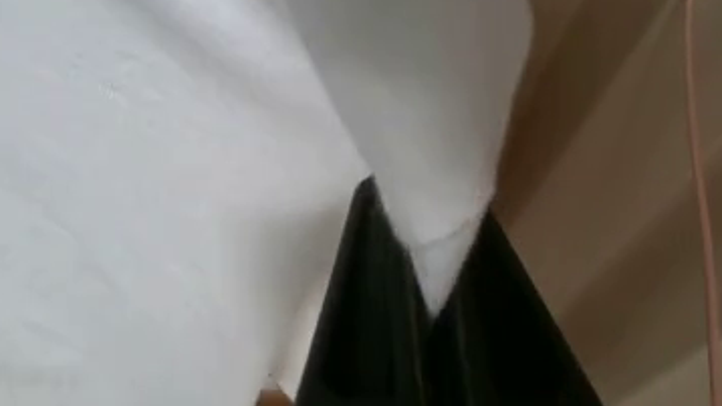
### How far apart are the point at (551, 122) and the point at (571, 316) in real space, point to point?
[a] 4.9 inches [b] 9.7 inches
b

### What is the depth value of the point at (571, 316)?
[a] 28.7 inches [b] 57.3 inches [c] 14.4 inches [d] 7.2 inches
a

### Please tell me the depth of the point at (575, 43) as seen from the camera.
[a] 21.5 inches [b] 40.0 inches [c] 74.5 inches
a

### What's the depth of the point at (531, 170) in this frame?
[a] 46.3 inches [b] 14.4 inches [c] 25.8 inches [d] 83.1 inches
c

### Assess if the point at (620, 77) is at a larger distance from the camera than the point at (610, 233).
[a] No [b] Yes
a

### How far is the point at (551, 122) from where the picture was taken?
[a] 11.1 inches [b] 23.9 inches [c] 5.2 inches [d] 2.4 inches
b

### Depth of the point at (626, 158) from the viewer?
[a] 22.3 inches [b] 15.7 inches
a

